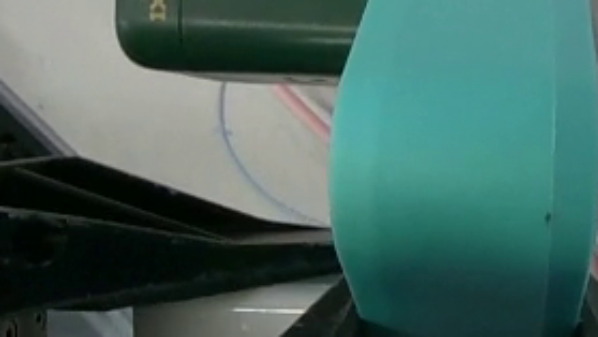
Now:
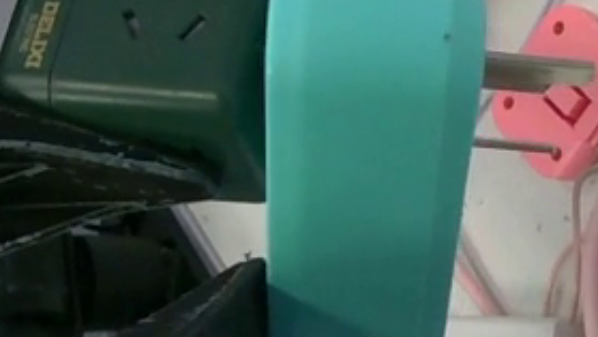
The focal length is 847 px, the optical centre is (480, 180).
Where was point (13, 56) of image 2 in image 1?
moved
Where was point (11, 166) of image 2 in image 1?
moved
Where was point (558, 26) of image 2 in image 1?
out of view
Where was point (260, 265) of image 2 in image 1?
on the gripper
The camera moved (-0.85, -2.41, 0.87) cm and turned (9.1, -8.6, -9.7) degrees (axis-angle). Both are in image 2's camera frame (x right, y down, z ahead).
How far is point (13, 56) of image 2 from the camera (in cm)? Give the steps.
Same point in image 1: it moved, so can't triangulate
Depth ≈ 18.2 cm
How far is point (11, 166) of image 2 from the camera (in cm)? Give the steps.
Same point in image 1: it moved, so can't triangulate
Depth ≈ 18.8 cm
